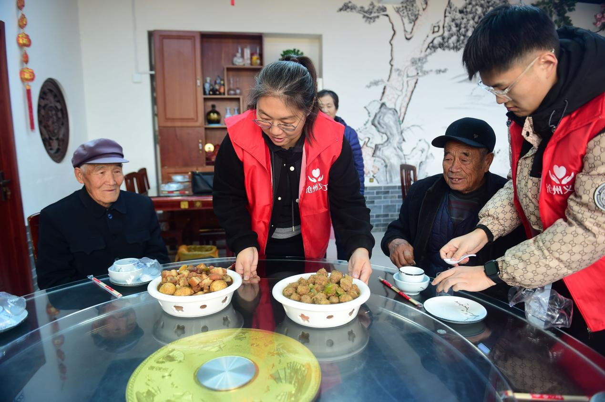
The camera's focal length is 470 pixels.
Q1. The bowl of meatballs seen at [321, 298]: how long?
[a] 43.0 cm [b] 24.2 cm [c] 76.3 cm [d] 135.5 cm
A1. [b] 24.2 cm

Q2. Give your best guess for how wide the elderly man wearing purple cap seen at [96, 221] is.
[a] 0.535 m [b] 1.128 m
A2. [a] 0.535 m

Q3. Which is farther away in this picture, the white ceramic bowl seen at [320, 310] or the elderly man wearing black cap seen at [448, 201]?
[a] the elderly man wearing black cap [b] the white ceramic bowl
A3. [a] the elderly man wearing black cap

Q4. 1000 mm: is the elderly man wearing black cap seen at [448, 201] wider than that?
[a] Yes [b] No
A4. [b] No

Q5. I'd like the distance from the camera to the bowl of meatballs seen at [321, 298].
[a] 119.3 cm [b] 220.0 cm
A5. [a] 119.3 cm

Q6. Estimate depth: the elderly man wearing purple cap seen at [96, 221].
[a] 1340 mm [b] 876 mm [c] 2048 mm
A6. [c] 2048 mm

